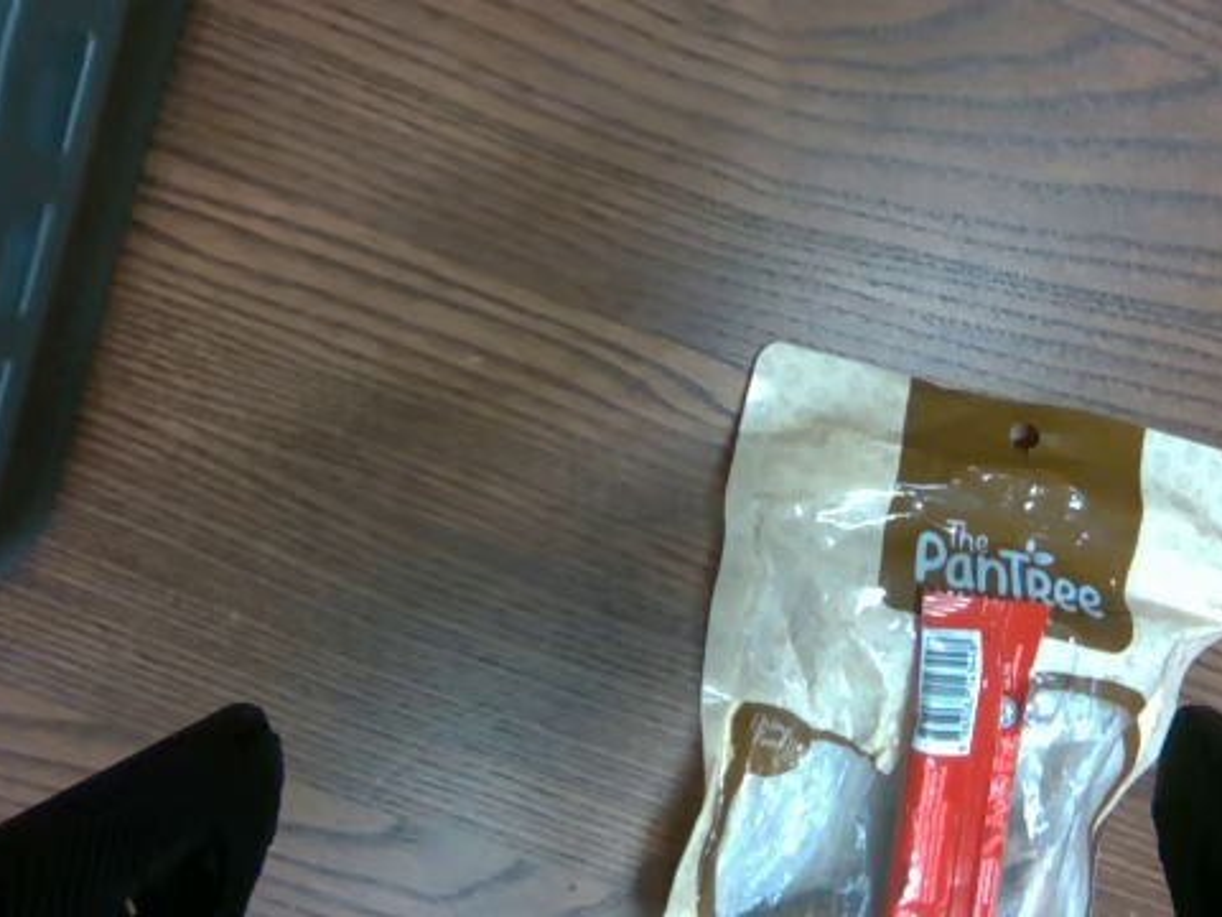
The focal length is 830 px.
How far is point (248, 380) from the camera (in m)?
0.230
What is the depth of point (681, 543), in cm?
23.9
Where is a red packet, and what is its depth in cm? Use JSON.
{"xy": [976, 632], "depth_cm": 21.3}
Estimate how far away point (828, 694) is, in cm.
22.6
